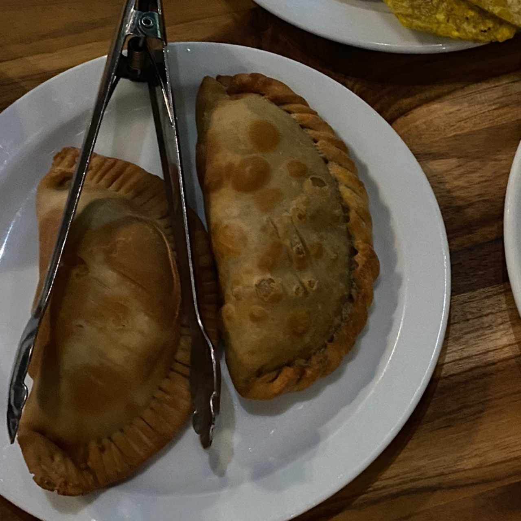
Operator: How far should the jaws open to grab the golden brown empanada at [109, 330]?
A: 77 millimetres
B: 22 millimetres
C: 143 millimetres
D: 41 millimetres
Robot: A
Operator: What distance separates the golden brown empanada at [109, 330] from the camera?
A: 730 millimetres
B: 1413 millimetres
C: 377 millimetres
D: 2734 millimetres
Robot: C
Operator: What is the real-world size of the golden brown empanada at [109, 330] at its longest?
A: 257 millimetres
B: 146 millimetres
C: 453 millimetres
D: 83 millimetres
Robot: B
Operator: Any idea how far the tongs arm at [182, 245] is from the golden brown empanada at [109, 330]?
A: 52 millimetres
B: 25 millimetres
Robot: A
